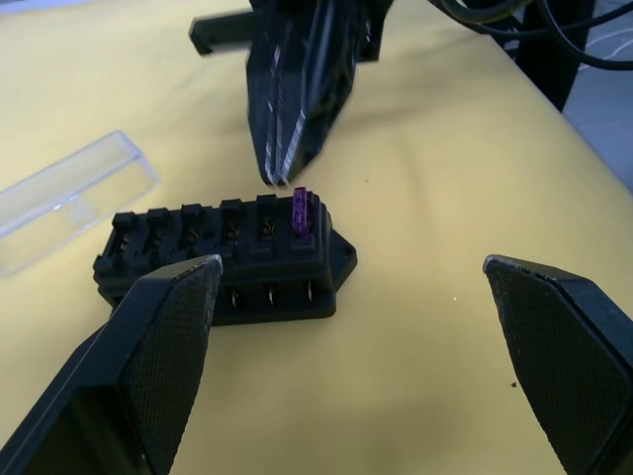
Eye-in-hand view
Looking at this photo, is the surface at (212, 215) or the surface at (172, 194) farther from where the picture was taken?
surface at (172, 194)
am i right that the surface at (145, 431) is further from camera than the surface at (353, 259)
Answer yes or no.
No.
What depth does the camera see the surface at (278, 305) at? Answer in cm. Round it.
15
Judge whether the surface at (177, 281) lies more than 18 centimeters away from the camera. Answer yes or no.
No.
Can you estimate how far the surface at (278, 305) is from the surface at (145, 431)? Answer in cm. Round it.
9
